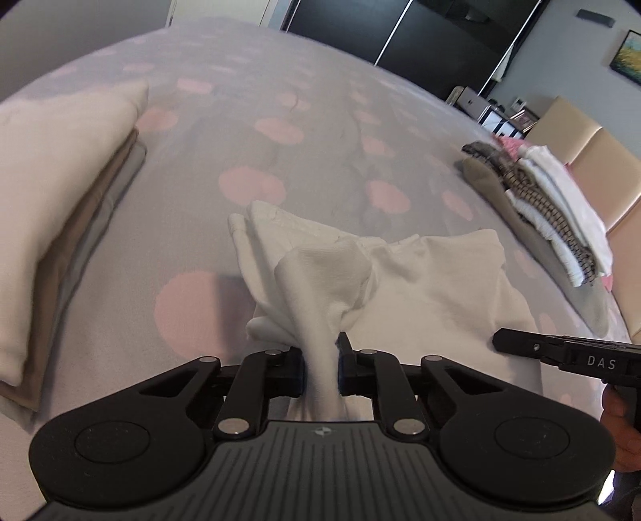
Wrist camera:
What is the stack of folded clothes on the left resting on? The stack is resting on the bed, on top of the dotted sheet.
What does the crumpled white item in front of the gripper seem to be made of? It seems to be made of soft fabric, possibly cotton.
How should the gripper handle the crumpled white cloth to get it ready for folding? Pinch it gently by an edge or corner, lift it, and spread it flat before folding.
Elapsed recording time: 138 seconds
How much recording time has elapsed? 138 seconds
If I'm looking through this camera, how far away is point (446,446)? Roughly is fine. The depth is 5 centimetres.
